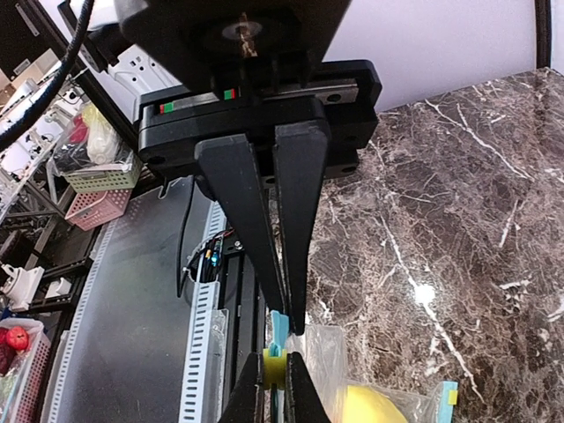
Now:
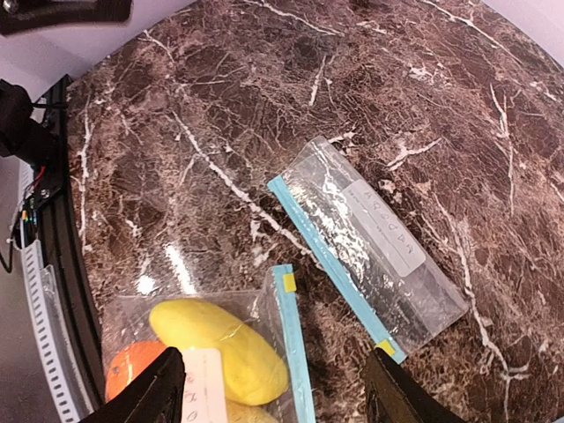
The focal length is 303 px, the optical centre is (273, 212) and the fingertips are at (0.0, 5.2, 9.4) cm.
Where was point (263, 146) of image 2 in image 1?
[456, 275]
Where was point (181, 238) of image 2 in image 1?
[369, 334]
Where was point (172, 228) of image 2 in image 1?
[363, 323]
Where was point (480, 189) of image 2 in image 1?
out of view
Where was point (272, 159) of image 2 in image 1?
[462, 289]
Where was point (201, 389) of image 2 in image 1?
out of view
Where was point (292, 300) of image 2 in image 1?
[449, 412]
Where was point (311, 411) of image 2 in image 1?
out of view
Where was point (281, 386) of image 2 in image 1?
out of view
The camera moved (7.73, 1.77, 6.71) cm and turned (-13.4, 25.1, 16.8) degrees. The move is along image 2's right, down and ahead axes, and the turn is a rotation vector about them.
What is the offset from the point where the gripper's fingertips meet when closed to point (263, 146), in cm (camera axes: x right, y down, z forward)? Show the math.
In image 1: (456, 275)
Lens distortion: too large to triangulate
Estimated depth ≈ 30.9 cm
Right of the camera = (x - centre x) × depth / focal length = (263 - 273) × 30.9 / 303 = -1.0 cm
Down from the camera = (y - centre y) × depth / focal length = (146 - 212) × 30.9 / 303 = -6.7 cm
Offset = (right, down, depth) - fingertips = (-1.0, -6.7, 30.9) - (0.0, 5.2, 9.4) = (-1.0, -11.9, 21.5) cm
Between the fingers? no
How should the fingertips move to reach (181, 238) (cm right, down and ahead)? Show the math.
In image 1: (369, 334)
Lens distortion: too large to triangulate
Estimated depth ≈ 29.3 cm
Right of the camera ≈ -9.2 cm
Down from the camera ≈ 2.6 cm
Offset = (right, down, depth) - fingertips = (-9.2, 2.6, 29.3) - (0.0, 5.2, 9.4) = (-9.2, -2.6, 19.9) cm
Between the fingers? no
